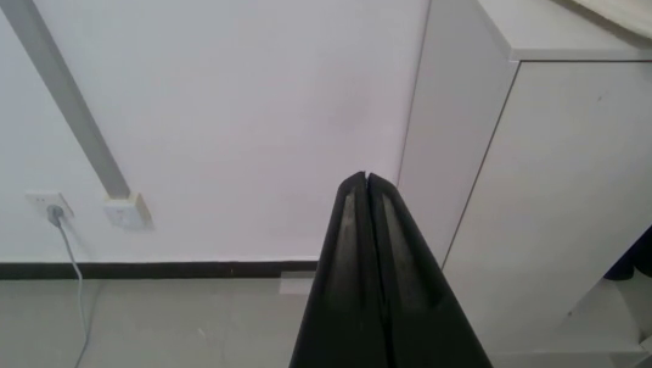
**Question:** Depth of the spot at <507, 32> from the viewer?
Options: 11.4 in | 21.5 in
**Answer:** 11.4 in

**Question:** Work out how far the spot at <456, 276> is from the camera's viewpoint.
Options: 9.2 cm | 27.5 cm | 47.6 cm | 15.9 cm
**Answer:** 47.6 cm

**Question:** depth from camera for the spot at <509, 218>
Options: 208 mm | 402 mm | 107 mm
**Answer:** 402 mm

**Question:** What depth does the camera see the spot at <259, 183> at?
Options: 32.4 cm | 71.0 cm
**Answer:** 71.0 cm

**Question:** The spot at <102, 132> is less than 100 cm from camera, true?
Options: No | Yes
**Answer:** Yes

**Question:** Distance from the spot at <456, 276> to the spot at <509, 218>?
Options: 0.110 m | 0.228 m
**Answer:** 0.110 m

